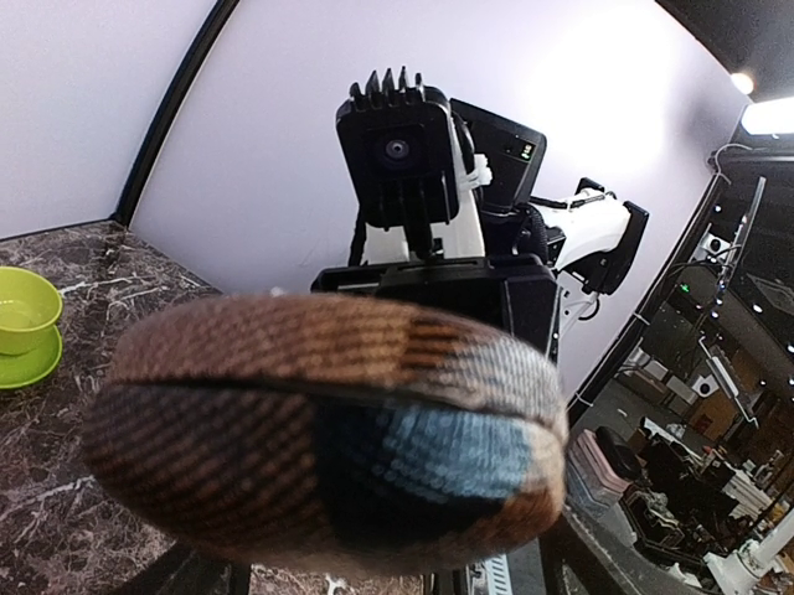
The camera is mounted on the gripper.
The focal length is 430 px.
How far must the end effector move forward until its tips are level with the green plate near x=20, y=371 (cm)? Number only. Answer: 18.5
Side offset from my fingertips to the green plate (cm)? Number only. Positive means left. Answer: 36.0
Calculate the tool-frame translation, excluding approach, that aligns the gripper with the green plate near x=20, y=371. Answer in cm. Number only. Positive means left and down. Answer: 36.0, 10.1
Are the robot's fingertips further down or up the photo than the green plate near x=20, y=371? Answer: down
